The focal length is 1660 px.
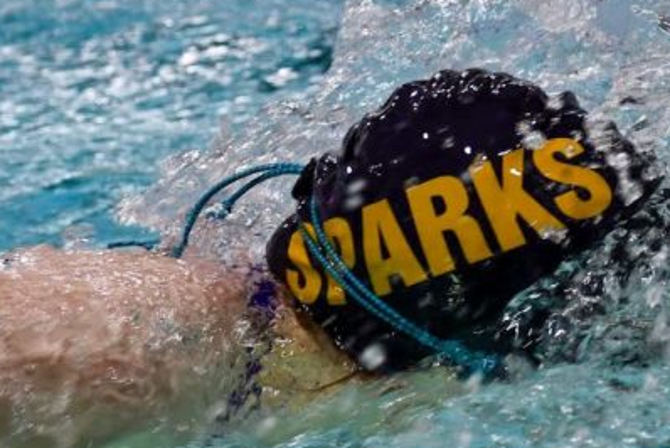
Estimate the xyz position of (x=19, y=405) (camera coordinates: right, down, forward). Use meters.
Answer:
(-0.35, 0.20, 1.87)

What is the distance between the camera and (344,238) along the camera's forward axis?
195 centimetres

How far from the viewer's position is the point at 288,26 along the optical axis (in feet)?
14.7

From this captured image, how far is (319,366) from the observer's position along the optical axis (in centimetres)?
204

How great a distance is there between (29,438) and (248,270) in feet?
1.23

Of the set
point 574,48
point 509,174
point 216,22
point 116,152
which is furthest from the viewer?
point 216,22

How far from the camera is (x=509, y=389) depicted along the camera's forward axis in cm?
204

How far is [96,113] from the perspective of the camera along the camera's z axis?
391 centimetres

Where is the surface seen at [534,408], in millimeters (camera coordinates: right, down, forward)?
(244, 225, 2013)

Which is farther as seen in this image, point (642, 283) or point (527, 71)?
point (527, 71)

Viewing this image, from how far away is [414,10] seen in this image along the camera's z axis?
3.12 meters

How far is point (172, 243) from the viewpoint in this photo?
2.33 m

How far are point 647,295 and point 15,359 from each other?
0.76 meters

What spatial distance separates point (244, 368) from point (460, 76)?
0.44 m

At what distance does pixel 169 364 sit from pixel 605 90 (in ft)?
3.22

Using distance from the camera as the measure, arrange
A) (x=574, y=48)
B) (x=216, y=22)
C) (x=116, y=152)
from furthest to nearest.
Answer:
(x=216, y=22) > (x=116, y=152) > (x=574, y=48)

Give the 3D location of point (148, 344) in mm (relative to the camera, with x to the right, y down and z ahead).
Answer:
(-215, 140, 1936)

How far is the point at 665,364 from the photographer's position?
210 cm

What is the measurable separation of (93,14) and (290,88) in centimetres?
84

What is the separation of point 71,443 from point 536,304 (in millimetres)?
564

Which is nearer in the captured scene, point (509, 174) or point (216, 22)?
point (509, 174)

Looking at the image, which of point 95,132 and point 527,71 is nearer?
point 527,71

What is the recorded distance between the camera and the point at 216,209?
246 cm
